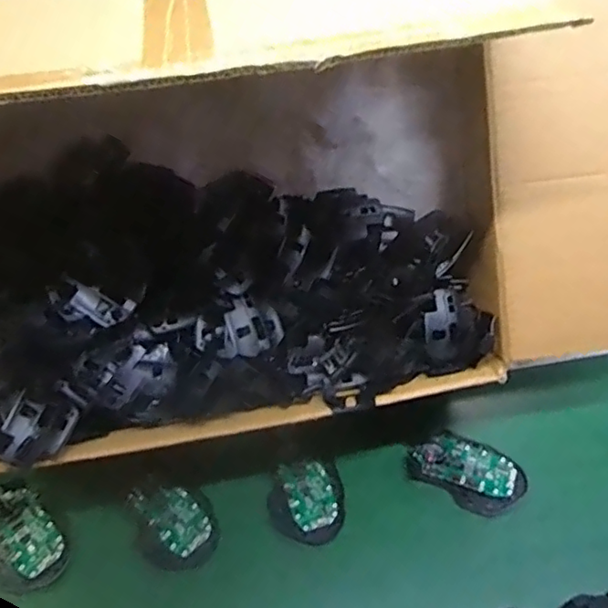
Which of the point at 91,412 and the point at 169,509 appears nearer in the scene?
the point at 91,412

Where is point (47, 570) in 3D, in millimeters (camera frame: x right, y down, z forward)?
(-235, 244, 537)

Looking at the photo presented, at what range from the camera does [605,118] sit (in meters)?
0.514

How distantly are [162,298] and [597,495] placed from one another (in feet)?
1.510

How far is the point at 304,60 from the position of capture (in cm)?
33.3

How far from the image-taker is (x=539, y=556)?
53.1 centimetres

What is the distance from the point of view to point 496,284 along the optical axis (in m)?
0.525

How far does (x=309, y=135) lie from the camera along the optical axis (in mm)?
562

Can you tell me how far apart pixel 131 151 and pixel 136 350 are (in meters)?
0.187

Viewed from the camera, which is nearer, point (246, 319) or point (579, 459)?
point (246, 319)

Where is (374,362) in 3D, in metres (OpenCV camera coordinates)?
(0.067, 0.055, 0.552)

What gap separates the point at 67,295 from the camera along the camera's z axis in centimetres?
48.4

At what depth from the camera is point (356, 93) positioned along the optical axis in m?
0.554

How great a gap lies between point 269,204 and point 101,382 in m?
0.226

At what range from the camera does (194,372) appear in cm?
54.0

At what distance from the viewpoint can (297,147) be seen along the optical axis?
0.565 meters

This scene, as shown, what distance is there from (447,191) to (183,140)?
26.2 centimetres

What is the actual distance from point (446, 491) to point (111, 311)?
0.365 m

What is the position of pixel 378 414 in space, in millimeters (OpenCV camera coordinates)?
(79, 117, 623)

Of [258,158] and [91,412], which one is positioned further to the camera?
[258,158]

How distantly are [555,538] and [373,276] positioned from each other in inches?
11.60
